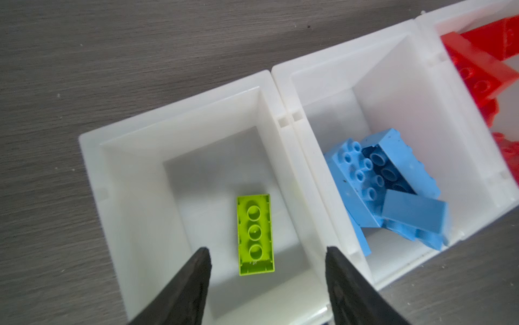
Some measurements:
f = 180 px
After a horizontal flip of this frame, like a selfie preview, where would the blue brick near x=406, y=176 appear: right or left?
Left

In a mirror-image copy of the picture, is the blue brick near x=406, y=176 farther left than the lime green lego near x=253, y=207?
Yes

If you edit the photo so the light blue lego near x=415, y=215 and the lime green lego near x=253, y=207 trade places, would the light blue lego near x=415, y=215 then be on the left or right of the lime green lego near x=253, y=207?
Left

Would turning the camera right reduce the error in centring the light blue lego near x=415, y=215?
Yes

